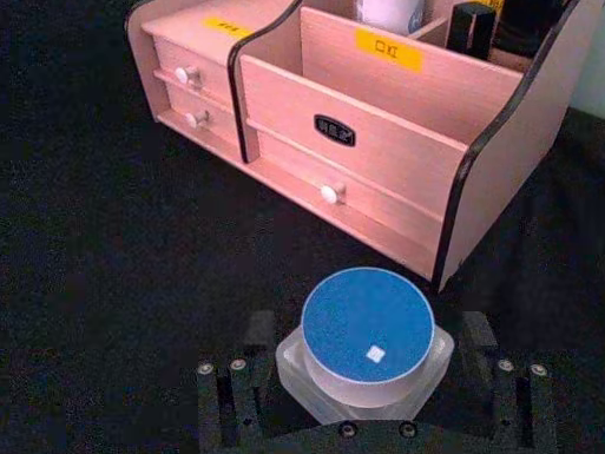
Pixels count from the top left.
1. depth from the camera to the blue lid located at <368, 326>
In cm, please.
18.2 cm
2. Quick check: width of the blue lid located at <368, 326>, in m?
0.052 m
